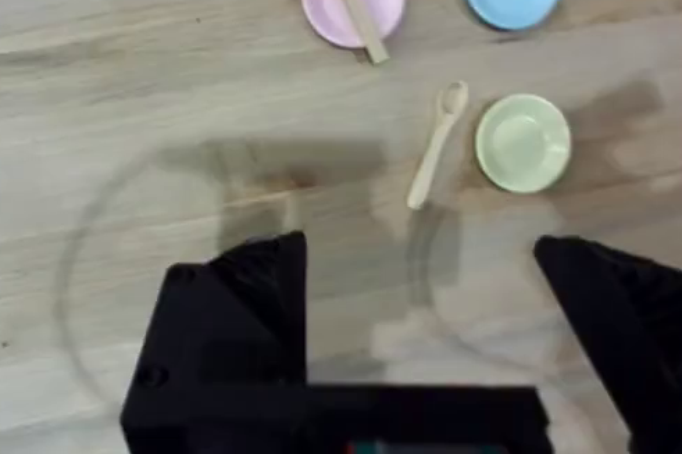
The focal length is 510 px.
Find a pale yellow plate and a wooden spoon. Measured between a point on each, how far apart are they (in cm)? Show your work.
Pale yellow plate: at (524, 136), depth ≈ 41.2 cm
Wooden spoon: at (456, 95), depth ≈ 40.8 cm
Gap across the image ≈ 6.5 cm
Depth gap = 41.2 − 40.8 = 0.4 cm
Total distance = √(gap across the image² + depth gap²) = √(6.5² + 0.4²) = 6.5 cm
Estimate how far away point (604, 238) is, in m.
0.43
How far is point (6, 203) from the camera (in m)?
0.37
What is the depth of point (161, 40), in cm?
38.3
